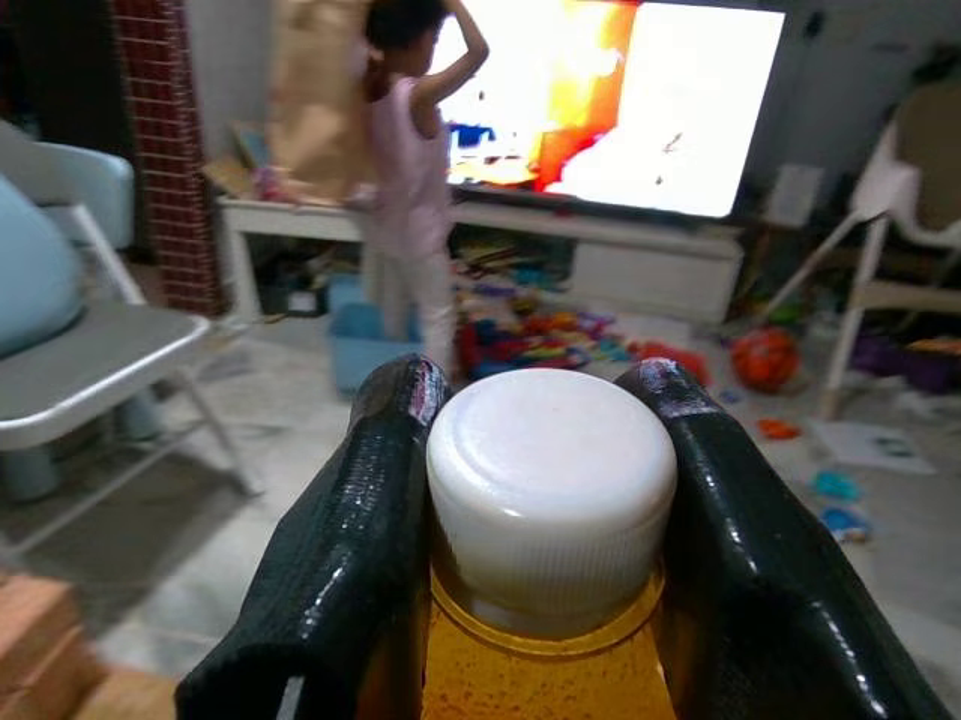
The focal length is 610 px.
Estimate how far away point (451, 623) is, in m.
0.069
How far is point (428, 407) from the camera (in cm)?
7.8
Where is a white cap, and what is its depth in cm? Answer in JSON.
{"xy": [551, 465], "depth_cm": 6.5}
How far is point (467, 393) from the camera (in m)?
0.081
